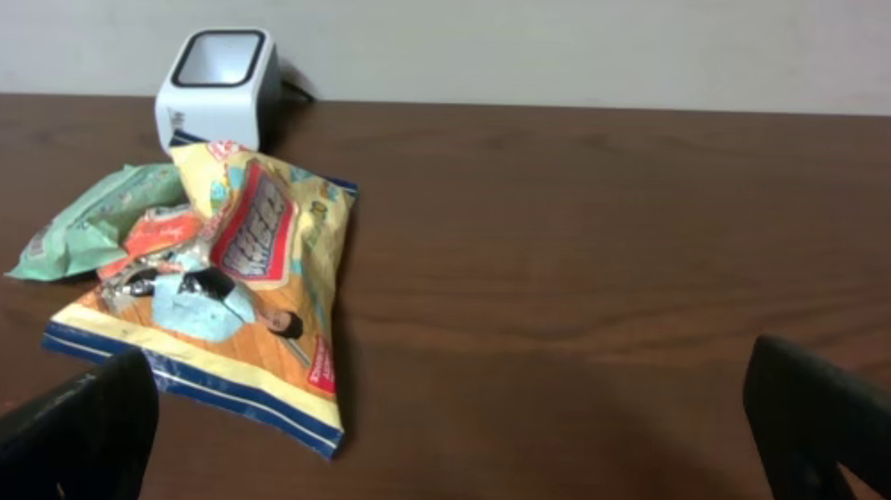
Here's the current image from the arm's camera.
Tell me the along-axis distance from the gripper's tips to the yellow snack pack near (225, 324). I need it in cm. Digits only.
13.1
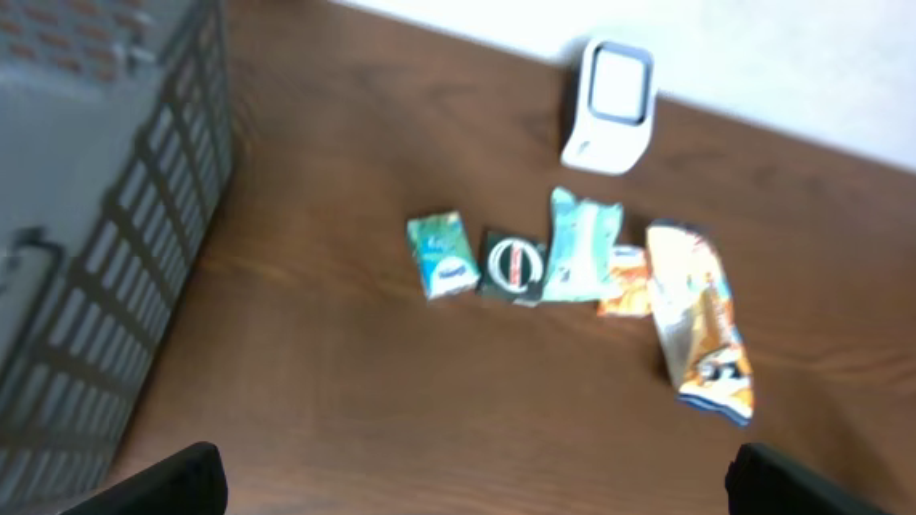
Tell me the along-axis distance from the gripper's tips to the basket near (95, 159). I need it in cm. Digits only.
14.1
